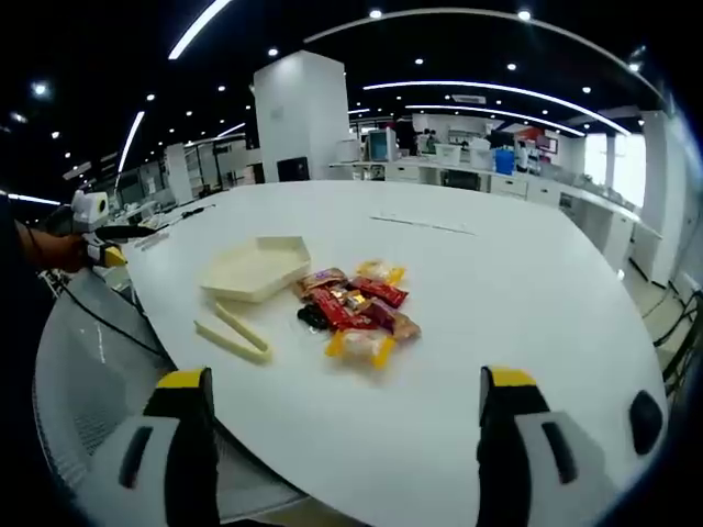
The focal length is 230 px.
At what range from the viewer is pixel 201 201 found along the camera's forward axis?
146.1 centimetres

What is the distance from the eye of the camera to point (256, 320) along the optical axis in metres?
0.302

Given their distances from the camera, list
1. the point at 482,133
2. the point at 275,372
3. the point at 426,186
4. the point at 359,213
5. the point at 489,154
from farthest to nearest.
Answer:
1. the point at 482,133
2. the point at 489,154
3. the point at 426,186
4. the point at 359,213
5. the point at 275,372

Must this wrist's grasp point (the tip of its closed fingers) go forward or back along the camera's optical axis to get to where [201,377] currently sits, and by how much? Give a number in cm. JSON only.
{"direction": "back", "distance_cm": 4.9}

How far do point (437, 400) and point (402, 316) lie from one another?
10.6 cm

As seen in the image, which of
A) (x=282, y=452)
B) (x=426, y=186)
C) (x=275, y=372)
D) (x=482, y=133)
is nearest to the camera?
(x=282, y=452)

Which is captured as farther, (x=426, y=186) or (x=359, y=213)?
(x=426, y=186)

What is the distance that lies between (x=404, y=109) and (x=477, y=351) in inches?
280.48

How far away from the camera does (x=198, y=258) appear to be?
1.672 ft

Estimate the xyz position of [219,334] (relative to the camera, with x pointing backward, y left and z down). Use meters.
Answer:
(-0.277, 0.177, 0.089)

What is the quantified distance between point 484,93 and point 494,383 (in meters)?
6.792

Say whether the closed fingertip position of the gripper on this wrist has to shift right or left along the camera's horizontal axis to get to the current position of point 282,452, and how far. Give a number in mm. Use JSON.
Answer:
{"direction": "left", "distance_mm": 66}

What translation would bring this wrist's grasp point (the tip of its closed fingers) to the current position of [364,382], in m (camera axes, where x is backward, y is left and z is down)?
(-0.082, -0.006, 0.056)

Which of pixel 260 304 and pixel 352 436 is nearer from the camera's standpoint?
pixel 352 436

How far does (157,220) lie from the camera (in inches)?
38.64

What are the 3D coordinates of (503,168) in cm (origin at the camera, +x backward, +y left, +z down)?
(-182.5, -162.5, -105.3)

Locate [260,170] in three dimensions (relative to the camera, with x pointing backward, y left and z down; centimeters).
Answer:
(-347.3, 145.8, -168.0)

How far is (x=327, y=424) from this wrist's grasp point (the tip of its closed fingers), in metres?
0.097

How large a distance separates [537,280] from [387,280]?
0.944ft

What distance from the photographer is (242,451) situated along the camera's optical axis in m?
0.145

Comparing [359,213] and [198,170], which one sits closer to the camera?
[359,213]

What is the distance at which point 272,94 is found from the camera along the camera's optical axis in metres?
2.549

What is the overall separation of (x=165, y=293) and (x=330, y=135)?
326.2 centimetres

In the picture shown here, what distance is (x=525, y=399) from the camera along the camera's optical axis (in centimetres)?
5.8

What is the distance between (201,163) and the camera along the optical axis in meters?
4.978

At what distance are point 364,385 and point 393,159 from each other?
262.9 cm

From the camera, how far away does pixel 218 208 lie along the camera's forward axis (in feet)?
3.506
